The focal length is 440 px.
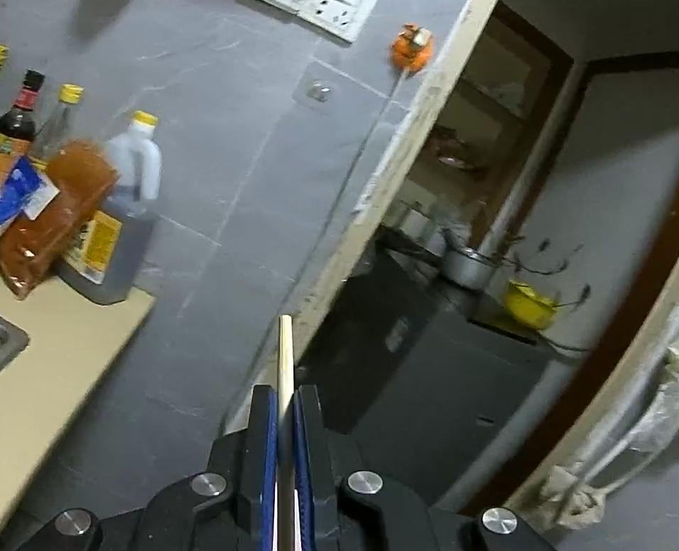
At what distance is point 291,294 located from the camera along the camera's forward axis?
660 millimetres

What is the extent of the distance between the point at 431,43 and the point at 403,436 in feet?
3.419

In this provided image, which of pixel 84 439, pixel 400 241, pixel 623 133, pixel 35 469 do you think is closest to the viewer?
pixel 35 469

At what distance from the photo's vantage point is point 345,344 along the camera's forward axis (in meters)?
1.497

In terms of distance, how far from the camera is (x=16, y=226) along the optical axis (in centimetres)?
43.1

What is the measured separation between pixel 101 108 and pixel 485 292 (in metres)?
1.274

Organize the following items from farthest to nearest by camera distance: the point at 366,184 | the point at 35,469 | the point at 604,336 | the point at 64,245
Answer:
the point at 604,336, the point at 366,184, the point at 64,245, the point at 35,469

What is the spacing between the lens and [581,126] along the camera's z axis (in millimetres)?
1618

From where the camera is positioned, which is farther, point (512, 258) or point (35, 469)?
point (512, 258)

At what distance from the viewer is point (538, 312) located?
128.3cm

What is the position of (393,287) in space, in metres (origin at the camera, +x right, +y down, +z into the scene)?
(0.166, 0.038, 1.349)

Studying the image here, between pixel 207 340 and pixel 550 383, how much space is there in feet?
3.514

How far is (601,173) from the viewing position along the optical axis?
140.0 centimetres

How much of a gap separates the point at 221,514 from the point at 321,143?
1.866 feet

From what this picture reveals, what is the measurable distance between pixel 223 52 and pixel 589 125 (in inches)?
64.24

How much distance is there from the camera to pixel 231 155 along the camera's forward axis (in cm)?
58.0

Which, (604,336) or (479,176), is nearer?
(604,336)

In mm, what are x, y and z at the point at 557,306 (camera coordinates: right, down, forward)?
(720, 96, 1308)

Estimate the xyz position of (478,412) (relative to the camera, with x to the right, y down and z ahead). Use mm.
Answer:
(433, 413, 1250)

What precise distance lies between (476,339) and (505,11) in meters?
1.525

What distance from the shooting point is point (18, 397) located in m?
0.314

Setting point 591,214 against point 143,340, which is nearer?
point 143,340

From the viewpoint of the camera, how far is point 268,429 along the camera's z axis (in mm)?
97
